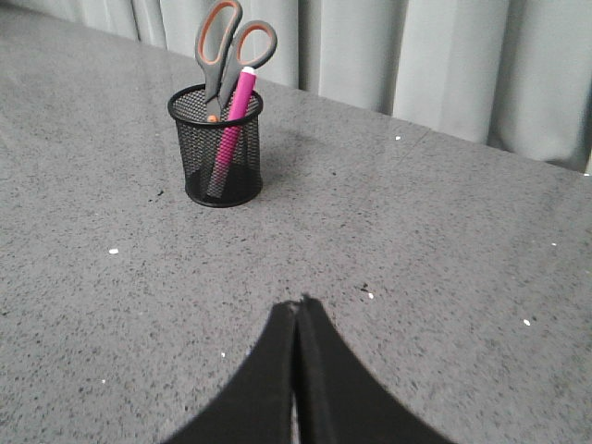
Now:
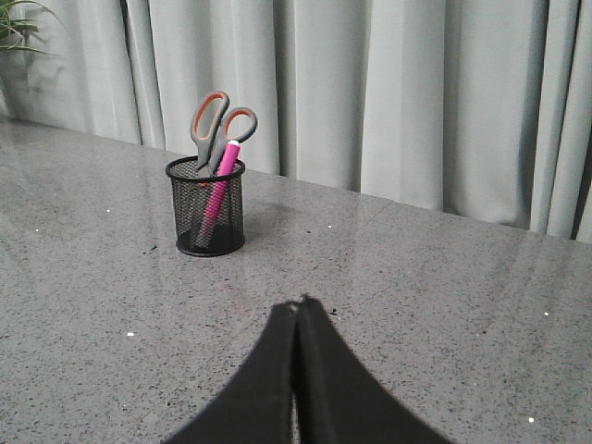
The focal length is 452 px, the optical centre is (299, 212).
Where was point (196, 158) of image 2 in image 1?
[203, 87]
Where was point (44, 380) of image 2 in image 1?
[49, 374]
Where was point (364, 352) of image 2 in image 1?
[400, 343]
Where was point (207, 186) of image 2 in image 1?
[218, 129]
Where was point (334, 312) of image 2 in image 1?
[365, 287]
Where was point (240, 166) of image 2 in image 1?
[257, 103]
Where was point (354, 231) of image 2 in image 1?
[386, 173]
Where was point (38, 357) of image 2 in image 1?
[40, 342]
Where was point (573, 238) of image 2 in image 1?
out of view
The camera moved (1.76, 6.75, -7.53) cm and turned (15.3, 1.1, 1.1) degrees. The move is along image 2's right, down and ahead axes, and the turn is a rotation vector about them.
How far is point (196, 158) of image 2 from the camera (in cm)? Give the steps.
Same point in image 1: (203, 87)
Lens distortion: small
Without the rotation = (203, 87) rotated by (-15.3, -1.1, -1.1) degrees = (196, 212)
Parallax in y = 212 - 158 = 54 px
Pixels from centre = 212 - 212 = 0 px
Depth = (focal length × move down - pixels from centre × move ahead) / parallax = (452 × 6.75 - 0 × (-7.53)) / 54 = (3051 - 0) / 54 = 3051 / 54 = 56.5 cm
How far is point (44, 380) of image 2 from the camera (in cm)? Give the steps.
Same point in image 1: (49, 374)
Lens distortion: small
Without the rotation = (49, 374) rotated by (-15.3, -1.1, -1.1) degrees = (3, 538)
Parallax in y = 538 - 380 = 158 px
Pixels from centre = 538 - 212 = 326 px
Depth = (focal length × move down - pixels from centre × move ahead) / parallax = (452 × 6.75 - 326 × (-7.53)) / 158 = (3051 - (-2454.78)) / 158 = 5505.78 / 158 = 34.8 cm
